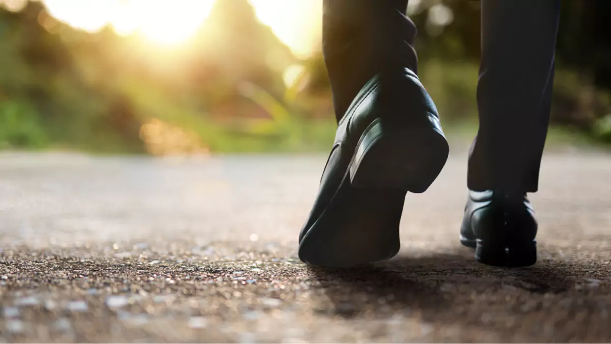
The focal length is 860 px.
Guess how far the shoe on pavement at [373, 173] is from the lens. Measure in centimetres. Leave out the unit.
77.5
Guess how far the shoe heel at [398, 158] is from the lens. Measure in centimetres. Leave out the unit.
76.6
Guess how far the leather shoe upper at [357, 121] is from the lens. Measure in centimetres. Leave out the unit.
82.3
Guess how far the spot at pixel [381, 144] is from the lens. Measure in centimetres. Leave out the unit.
76.9
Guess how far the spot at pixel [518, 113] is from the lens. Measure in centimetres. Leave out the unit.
90.0
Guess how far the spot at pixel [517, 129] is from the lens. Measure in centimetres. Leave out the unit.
90.0
